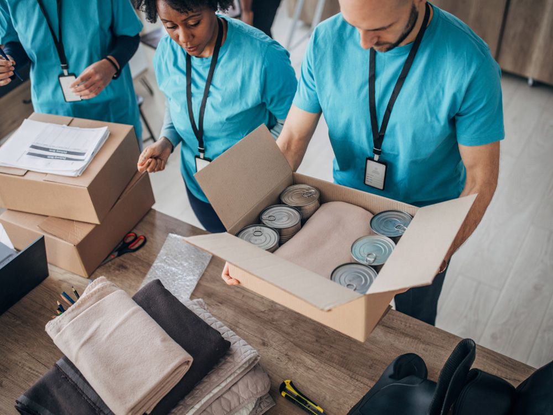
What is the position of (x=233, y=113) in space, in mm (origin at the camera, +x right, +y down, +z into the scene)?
(-140, -307, 1648)

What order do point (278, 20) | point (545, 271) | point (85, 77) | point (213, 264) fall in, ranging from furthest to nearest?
point (278, 20), point (545, 271), point (85, 77), point (213, 264)

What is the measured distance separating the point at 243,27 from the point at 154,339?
1.04 m

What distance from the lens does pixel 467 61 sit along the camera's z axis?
3.90 feet

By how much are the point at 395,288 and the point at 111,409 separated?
638 mm

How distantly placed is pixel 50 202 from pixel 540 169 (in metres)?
2.83

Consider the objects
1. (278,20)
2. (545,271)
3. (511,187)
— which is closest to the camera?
(545,271)

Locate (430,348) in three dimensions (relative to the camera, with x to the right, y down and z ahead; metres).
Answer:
(0.39, 0.36, 1.27)

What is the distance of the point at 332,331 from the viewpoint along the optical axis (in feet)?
4.37

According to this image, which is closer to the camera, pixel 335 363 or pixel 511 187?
pixel 335 363

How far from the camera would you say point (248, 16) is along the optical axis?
131 inches

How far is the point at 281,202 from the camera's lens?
1.33 metres

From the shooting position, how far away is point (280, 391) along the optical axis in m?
1.21

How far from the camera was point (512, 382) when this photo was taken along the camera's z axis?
3.86 feet

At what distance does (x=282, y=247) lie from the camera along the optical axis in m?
1.18

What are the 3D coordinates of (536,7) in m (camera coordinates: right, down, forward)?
(1.76, -1.35, 3.41)

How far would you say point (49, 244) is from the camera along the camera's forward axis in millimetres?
1502

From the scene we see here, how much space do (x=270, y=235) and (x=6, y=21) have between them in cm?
143

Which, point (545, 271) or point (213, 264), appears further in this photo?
point (545, 271)

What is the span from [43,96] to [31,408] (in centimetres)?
136

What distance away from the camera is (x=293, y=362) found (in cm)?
127

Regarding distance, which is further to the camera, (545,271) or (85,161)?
(545,271)

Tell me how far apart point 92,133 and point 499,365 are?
1.32 m
